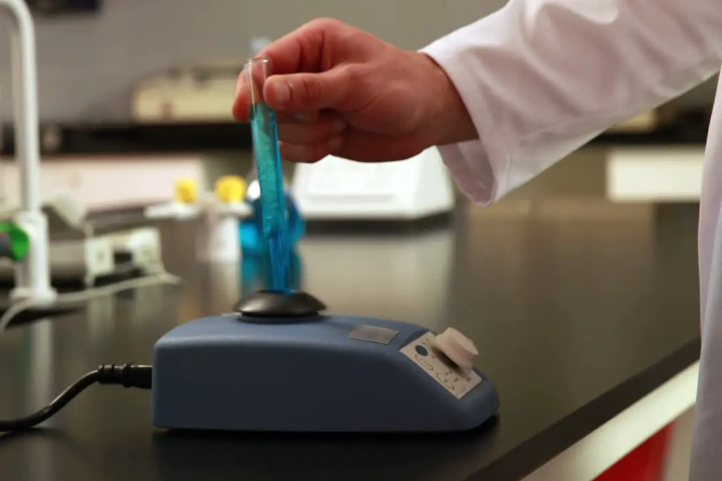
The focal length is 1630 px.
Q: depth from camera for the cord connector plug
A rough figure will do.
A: ~104cm
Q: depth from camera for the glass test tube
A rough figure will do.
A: ~103cm
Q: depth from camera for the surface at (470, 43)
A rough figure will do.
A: ~120cm
